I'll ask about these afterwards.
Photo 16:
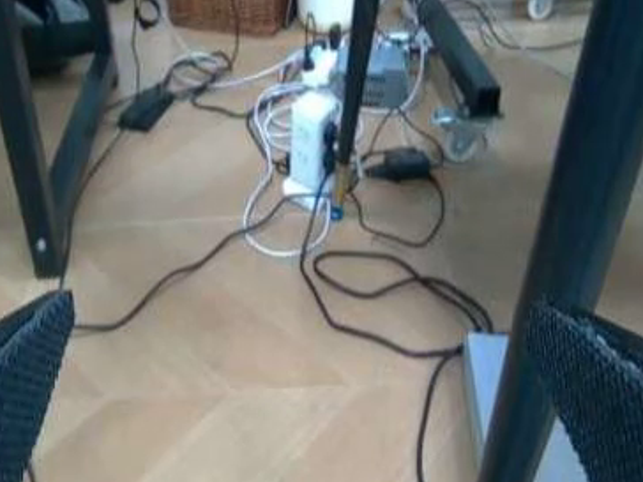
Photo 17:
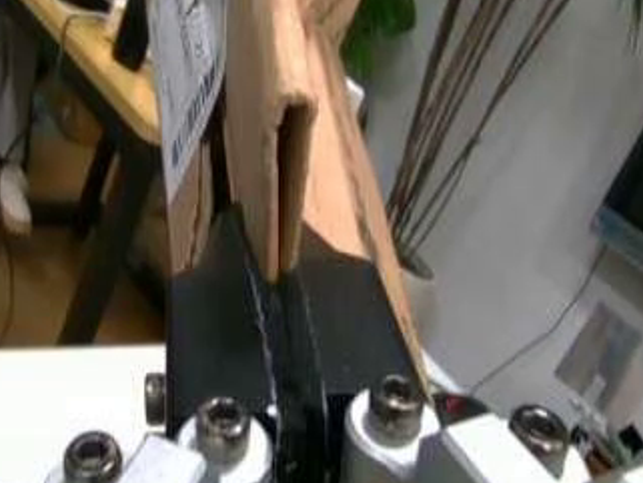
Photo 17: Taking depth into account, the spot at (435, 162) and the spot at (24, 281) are 64.4 inches apart.
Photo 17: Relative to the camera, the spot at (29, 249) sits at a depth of 82.8 inches.
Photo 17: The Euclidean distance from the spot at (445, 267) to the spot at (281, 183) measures 106.7 inches.
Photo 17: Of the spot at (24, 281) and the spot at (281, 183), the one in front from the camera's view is the spot at (281, 183).
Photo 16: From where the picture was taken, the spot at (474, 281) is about 42.7 inches away.
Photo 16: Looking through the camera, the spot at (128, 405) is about 33.5 inches away.
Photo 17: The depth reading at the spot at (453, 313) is 108.2 inches.
